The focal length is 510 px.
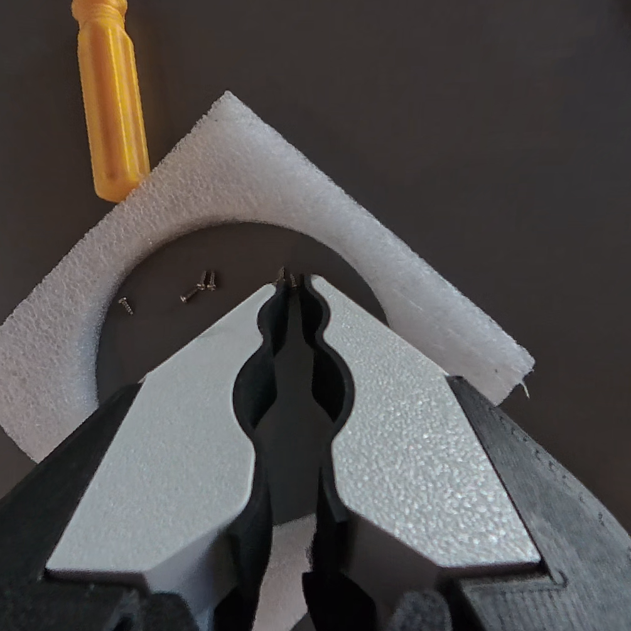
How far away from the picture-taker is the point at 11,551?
6.4 cm

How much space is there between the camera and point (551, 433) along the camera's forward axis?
0.482 ft

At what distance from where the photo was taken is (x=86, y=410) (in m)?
0.149

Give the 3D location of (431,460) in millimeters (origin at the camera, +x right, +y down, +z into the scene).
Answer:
(18, 23, 79)

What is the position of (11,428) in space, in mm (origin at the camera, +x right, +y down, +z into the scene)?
(-90, 34, 145)

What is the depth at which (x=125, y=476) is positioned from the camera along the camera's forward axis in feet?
0.247

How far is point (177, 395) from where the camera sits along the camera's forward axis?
0.299ft

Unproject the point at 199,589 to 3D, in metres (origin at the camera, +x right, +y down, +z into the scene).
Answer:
(-0.016, 0.038, 0.068)

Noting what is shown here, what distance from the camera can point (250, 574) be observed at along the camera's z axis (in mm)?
75

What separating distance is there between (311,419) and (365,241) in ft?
0.178

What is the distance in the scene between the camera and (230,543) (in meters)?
0.068

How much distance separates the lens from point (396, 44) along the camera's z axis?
0.539 feet

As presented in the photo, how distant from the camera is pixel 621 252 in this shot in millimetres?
153
